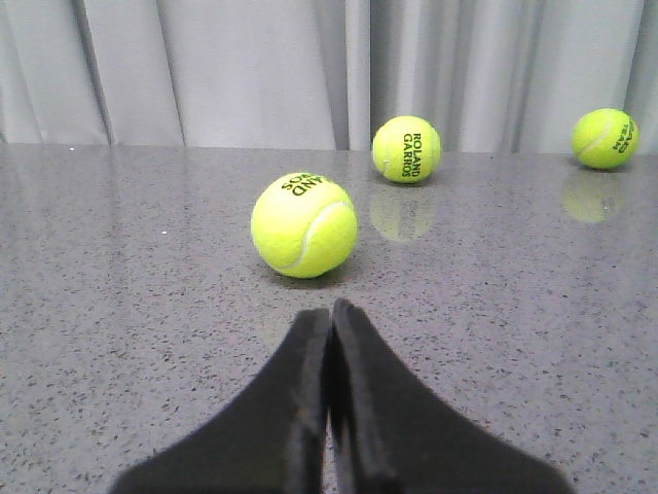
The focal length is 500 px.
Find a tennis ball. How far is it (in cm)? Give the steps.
Location: (304, 223)
Edge pixels: (257, 247), (351, 200)
Apparent span = √((351 − 257)² + (247 − 200)²) = 105 px
True span ≈ 6.5 cm
Depth = focal length × true span ÷ apparent span = 500 × 6.5 ÷ 105 = 31.0 cm
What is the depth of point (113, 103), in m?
0.63
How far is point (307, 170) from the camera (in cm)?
56.6
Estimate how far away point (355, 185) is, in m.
0.51
